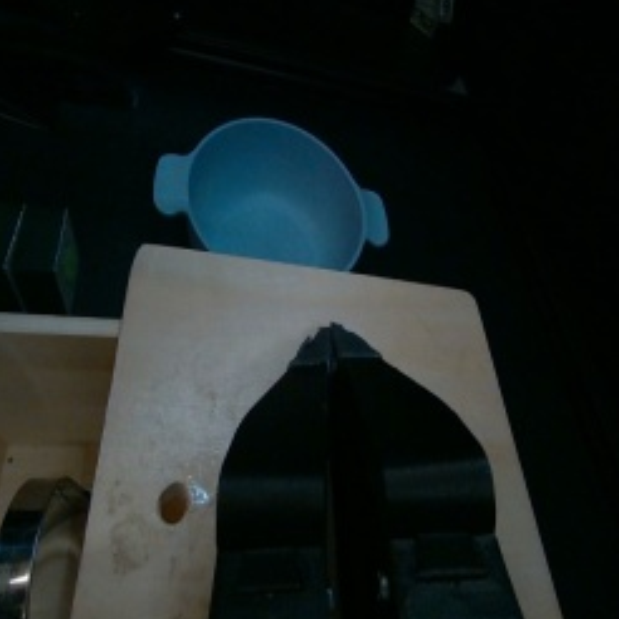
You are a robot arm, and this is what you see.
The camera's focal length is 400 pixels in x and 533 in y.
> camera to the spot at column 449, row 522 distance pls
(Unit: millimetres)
71 mm
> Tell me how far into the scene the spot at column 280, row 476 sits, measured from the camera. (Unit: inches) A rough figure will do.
3 in
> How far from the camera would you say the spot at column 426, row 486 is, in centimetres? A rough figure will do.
7 cm
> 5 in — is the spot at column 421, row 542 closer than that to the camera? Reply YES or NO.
YES
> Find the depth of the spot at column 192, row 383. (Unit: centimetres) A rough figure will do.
12 cm
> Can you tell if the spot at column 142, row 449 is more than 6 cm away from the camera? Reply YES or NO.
YES
